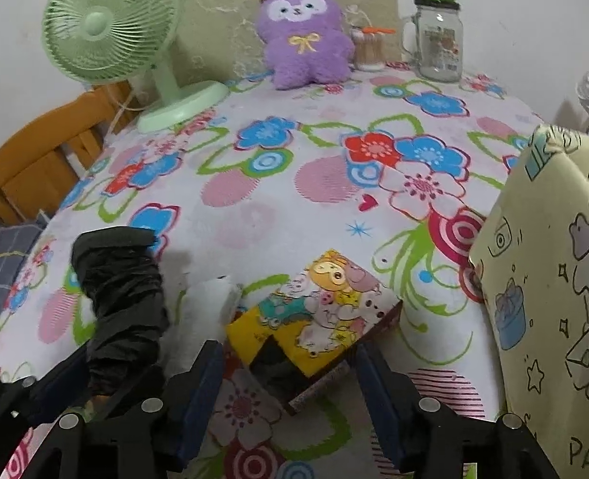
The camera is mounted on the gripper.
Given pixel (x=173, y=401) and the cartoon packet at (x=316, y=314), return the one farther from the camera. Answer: the cartoon packet at (x=316, y=314)
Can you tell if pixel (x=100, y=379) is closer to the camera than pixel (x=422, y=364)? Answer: yes
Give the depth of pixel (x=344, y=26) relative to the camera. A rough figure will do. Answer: 43 cm
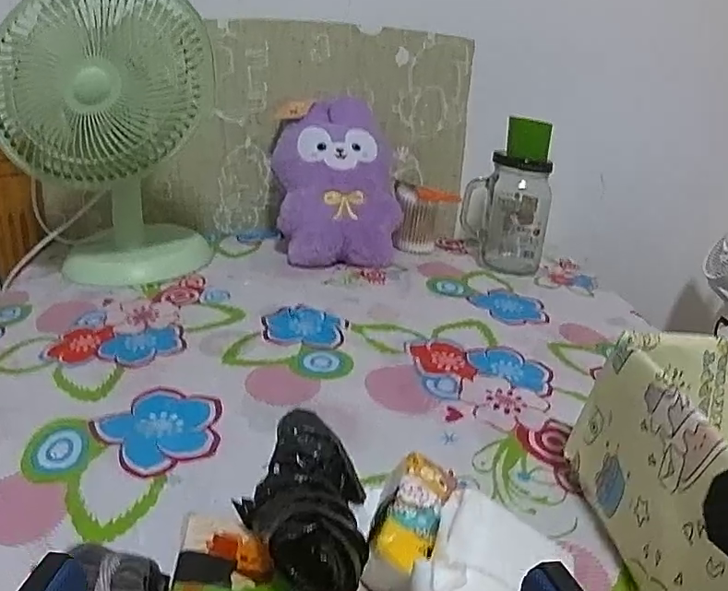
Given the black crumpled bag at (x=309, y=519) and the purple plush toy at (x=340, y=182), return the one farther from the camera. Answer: the purple plush toy
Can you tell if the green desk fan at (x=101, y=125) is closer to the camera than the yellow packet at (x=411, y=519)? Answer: no
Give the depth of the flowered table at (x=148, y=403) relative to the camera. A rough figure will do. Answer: 36 cm
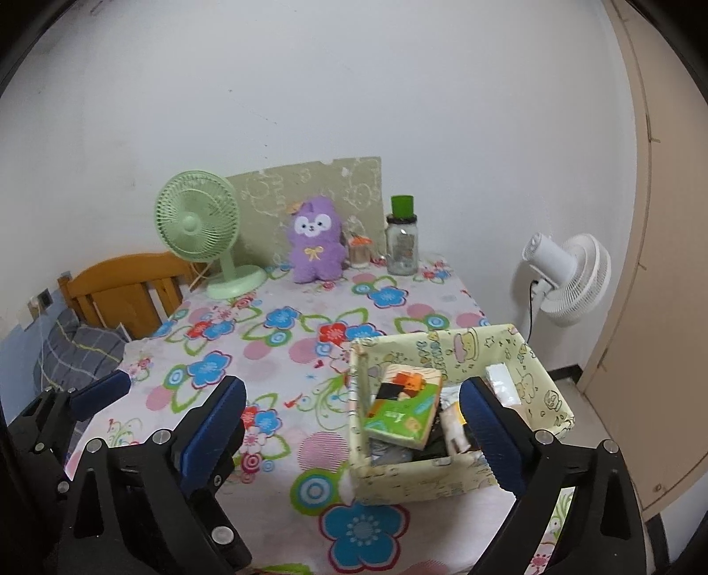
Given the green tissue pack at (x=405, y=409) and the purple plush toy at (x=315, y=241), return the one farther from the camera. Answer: the purple plush toy
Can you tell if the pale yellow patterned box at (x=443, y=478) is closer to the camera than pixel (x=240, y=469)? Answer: yes
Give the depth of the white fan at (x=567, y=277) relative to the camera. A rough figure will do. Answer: 57 cm
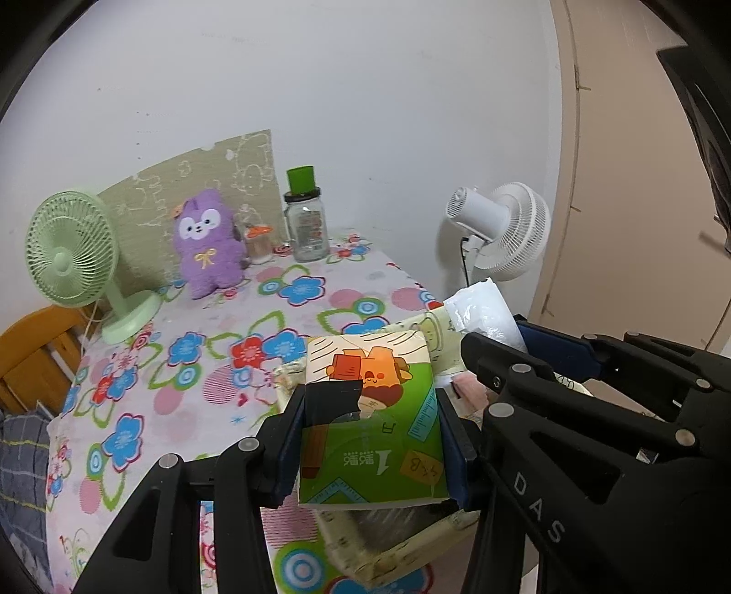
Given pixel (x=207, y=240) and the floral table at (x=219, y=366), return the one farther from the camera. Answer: pixel (x=207, y=240)
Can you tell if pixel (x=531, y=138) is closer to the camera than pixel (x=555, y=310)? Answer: yes
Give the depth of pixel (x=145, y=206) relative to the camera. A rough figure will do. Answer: 44 cm
